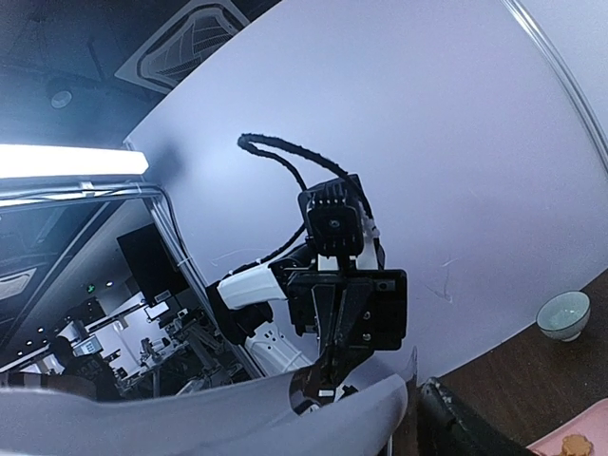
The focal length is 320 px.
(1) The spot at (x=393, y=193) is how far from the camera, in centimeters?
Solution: About 65.5 centimeters from the camera.
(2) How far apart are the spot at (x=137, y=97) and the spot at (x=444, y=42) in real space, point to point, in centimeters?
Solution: Straight line: 239.5 centimeters.
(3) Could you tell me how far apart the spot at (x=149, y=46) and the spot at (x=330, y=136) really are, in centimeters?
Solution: Approximately 199.2 centimeters.
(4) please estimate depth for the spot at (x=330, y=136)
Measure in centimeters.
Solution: Roughly 67.2 centimeters.
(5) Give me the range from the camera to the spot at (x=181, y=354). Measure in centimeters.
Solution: Close to 342.8 centimeters.
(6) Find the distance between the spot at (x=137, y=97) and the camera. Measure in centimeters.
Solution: Roughly 218.8 centimeters.
